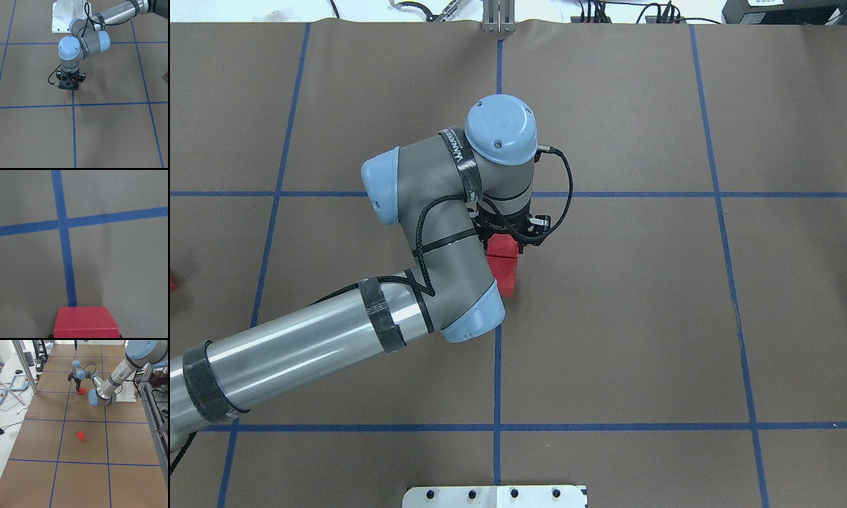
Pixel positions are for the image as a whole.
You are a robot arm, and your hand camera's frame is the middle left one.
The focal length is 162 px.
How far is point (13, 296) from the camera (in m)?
0.18
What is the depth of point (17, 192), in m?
0.17
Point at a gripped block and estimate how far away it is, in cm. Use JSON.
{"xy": [85, 322], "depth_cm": 13.7}
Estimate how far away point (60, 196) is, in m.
0.17
